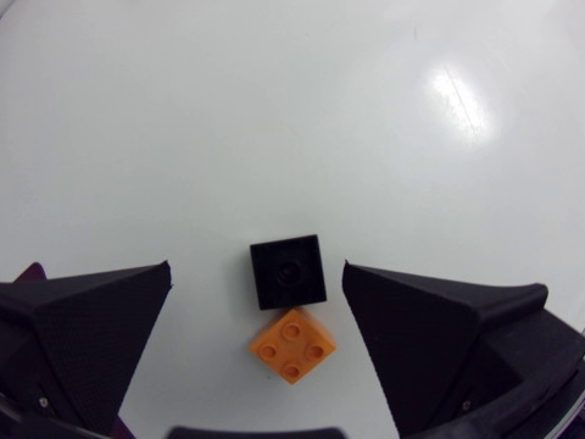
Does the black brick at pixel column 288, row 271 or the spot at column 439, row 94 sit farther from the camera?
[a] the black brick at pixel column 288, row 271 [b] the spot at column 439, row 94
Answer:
b
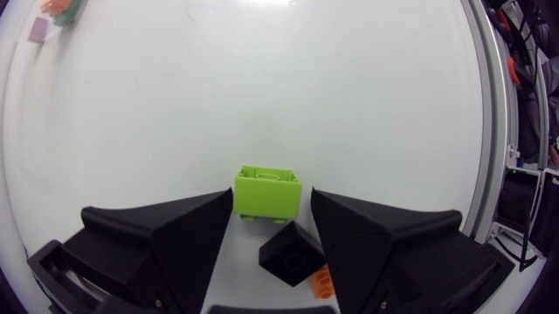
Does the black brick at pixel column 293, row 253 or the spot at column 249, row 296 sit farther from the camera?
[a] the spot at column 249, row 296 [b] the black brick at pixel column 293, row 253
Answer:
a
